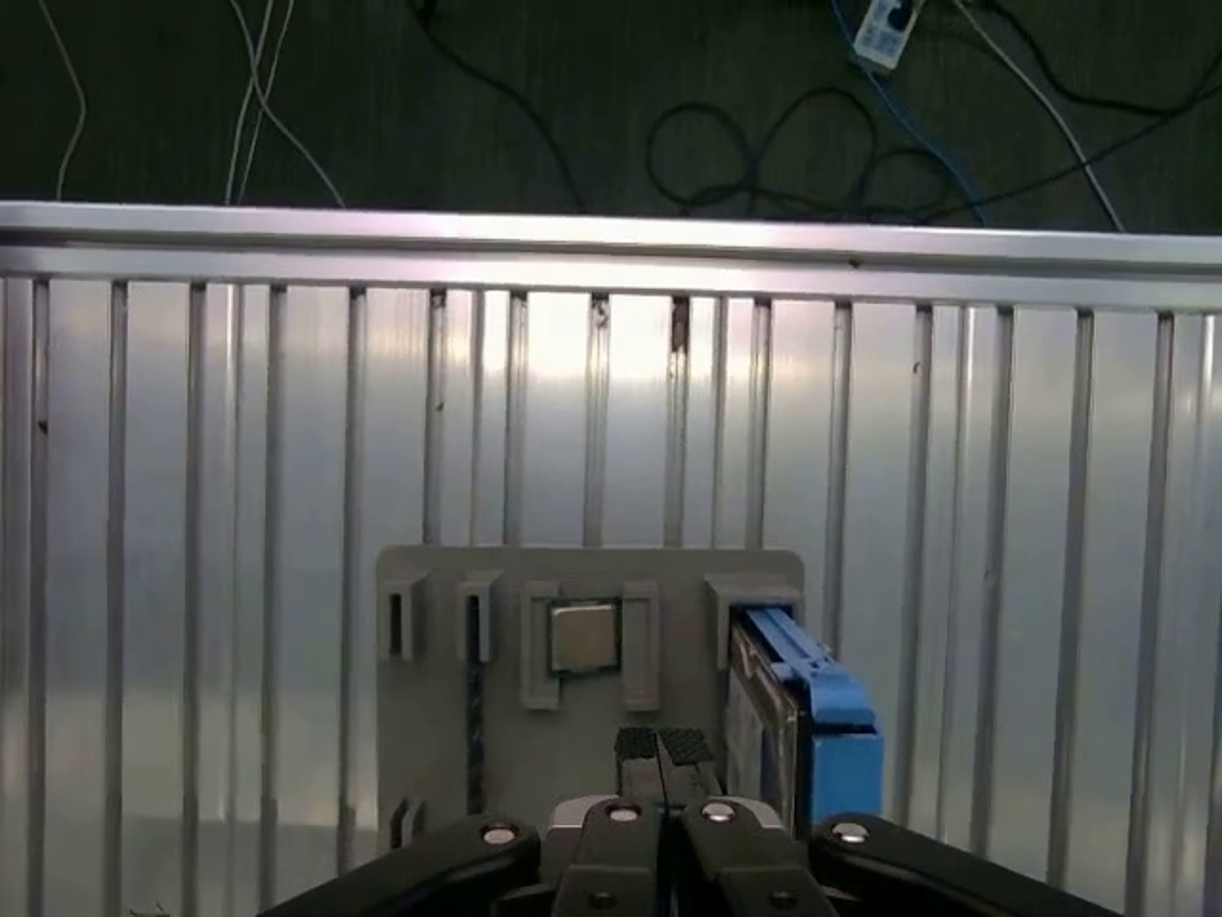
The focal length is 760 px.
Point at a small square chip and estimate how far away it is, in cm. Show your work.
Position in the image: (585, 637)
Opposite edges: (584, 604), (584, 673)
Size in the image = 673 − 604 = 69 px
Real size ≈ 3.3 cm
Depth = focal length × real size / size in the image = 760 × 3.3 / 69 = 36.3 cm
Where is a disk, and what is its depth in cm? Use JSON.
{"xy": [800, 703], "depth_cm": 22.6}
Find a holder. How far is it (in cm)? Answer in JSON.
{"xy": [440, 583], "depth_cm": 36.7}
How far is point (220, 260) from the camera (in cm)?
37.2
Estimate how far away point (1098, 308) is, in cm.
37.0
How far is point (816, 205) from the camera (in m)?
1.187
